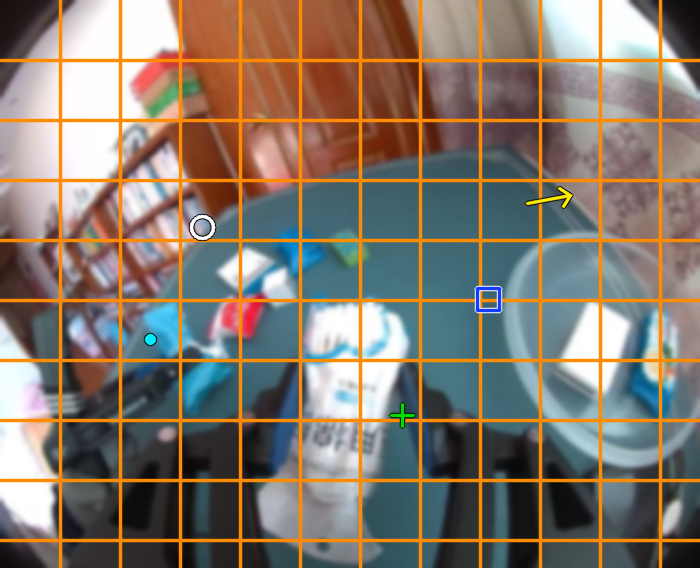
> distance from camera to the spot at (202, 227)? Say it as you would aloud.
one thousand four millimetres
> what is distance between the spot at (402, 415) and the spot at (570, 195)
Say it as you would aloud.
four hundred eight millimetres
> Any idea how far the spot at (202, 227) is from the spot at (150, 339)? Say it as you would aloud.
seven hundred ninety-eight millimetres
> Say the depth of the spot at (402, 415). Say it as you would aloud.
one hundred eighty-one millimetres
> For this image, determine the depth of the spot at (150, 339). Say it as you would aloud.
three hundred sixty millimetres
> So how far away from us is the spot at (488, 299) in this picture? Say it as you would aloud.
two hundred twenty-seven millimetres
